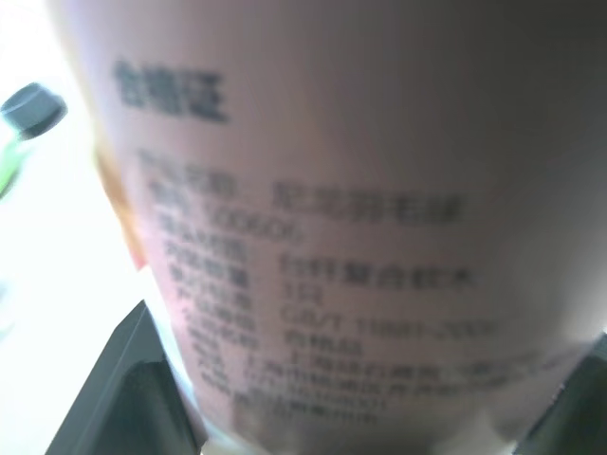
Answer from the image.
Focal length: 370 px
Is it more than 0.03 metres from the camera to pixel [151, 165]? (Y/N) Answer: Y.
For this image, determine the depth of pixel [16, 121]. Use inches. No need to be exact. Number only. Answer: 16
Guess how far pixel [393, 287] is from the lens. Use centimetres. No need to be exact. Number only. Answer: 5
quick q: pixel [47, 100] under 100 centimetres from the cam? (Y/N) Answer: Y.
